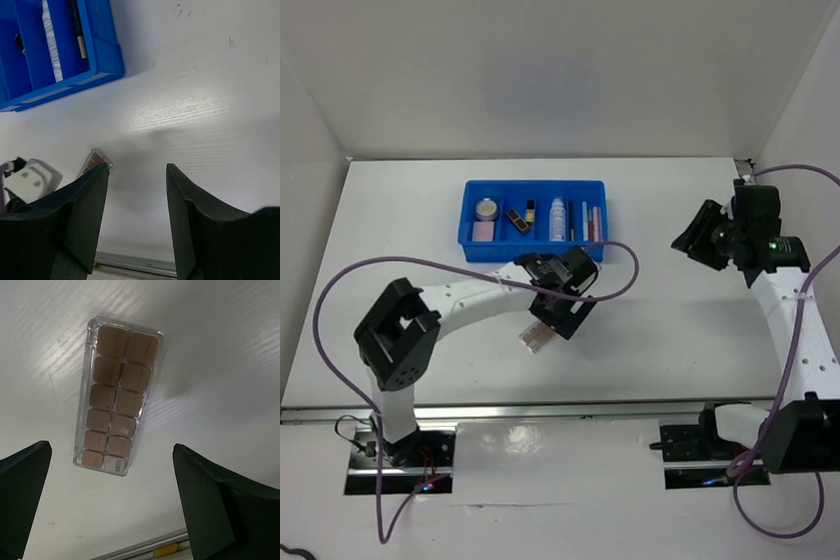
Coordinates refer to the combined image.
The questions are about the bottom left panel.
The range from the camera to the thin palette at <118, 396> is 17.1 centimeters.
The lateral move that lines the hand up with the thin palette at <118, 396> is 0.5 centimeters right.
